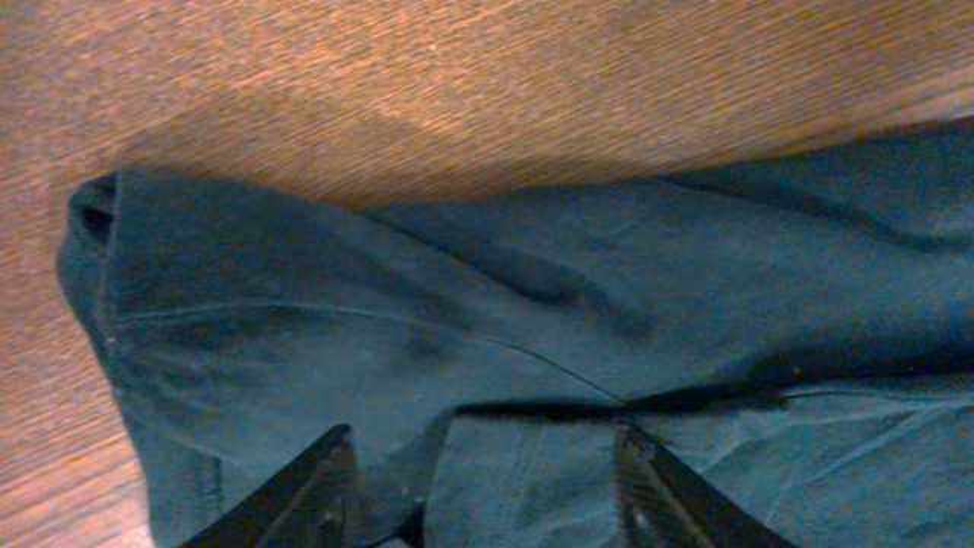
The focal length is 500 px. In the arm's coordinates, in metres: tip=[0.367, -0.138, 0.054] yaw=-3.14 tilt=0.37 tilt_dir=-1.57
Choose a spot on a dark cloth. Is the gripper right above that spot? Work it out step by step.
Dark cloth: pixel (728, 303)
Where the gripper would land: (484, 391)
Offset right in the picture ≈ 0.069 m
Offset up in the picture ≈ 0.023 m
Picture right, in the arm's axes = (cos(yaw), sin(yaw)) = (cos(-3.14), sin(-3.14)) = (-1.000, -0.002)
Picture up, in the arm's axes = (-sin(yaw), cos(yaw)) = (0.002, -1.000)
Move = offset right × picture right + offset up × picture up = 0.069 × (-1.000, -0.002) + 0.023 × (0.002, -1.000) = (-0.069, -0.023) m
Goal = tip + move = (0.367, -0.138) + (-0.069, -0.023) = (0.298, -0.161) m
Length of the move = √((-0.069)² + (-0.023)²) = 0.073 m
Lined up (within 0.02 m)? 0.073 ≥ 0.02, so no
